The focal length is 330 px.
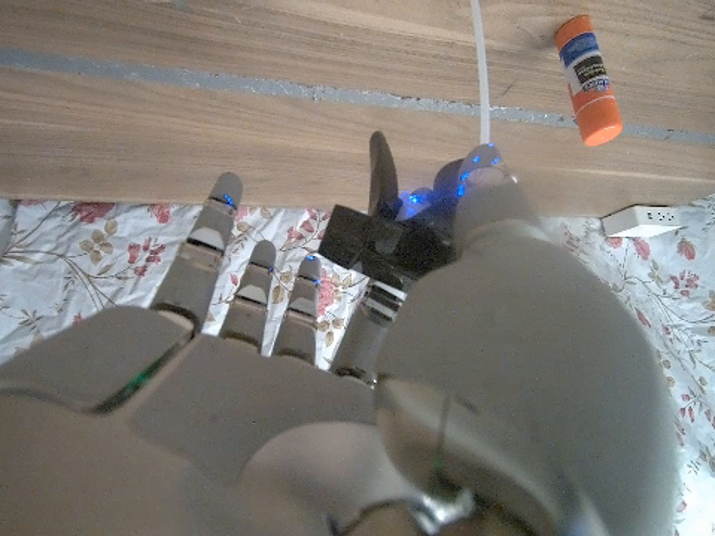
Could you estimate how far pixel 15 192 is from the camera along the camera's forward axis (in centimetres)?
42.3

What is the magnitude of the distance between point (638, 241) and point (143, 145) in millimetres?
1061

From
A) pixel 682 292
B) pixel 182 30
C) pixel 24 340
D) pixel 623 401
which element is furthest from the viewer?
pixel 682 292

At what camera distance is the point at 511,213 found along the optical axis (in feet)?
0.297

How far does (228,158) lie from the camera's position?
42.2 centimetres

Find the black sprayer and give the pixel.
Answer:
(391, 224)

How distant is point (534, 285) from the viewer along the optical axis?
6.4 centimetres

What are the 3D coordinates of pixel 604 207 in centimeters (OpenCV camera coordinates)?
(53.7, -12.1, 77.9)

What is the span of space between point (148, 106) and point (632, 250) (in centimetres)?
102.9

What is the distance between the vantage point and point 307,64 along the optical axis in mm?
312

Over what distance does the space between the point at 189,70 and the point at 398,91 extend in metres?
0.205

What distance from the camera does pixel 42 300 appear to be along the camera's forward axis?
43.8cm

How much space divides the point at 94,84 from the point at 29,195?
10.48 inches

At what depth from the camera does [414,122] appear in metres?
0.413

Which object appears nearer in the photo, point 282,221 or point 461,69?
point 461,69

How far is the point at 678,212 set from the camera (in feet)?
2.759

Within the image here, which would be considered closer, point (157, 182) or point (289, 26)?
point (289, 26)

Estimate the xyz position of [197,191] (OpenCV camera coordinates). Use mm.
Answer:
(-241, -106, 485)
